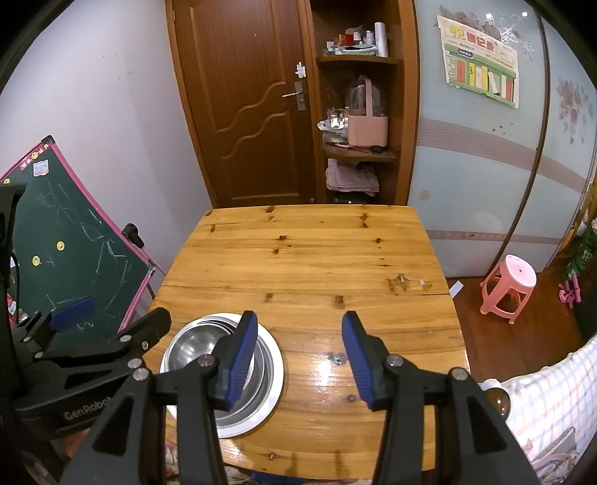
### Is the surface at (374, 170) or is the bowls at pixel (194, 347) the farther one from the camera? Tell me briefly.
The surface at (374, 170) lies farther out.

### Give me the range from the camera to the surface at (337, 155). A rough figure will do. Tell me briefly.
852 millimetres, roughly.

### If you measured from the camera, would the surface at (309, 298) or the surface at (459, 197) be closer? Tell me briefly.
The surface at (309, 298) is the nearer one.

